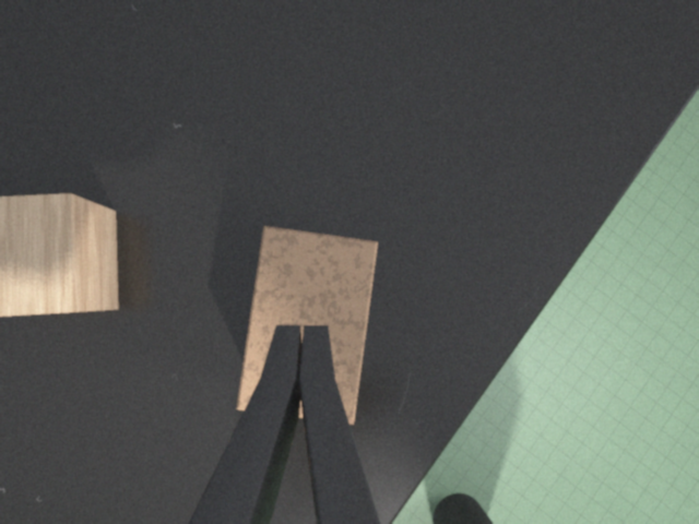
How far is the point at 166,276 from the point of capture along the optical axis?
22.0 cm

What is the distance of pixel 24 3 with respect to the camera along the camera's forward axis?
8.91 inches

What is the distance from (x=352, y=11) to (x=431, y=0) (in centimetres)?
3.7

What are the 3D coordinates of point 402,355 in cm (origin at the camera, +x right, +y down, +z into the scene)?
(2.3, 4.1, 22.2)

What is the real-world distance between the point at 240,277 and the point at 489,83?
144 mm

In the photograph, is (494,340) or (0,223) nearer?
(0,223)

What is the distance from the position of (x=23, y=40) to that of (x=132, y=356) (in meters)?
0.15

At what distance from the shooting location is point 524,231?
0.748ft

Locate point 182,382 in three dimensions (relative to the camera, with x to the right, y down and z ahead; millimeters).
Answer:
(-72, 52, 218)

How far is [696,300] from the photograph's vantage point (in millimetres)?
910

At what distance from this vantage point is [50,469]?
213 mm

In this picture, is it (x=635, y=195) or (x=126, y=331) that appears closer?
(x=126, y=331)

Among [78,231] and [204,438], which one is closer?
[78,231]

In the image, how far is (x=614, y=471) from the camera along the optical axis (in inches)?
34.78

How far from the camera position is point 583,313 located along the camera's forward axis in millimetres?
900

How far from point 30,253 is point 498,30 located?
0.22m

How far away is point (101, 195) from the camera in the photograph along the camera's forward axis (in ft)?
0.73
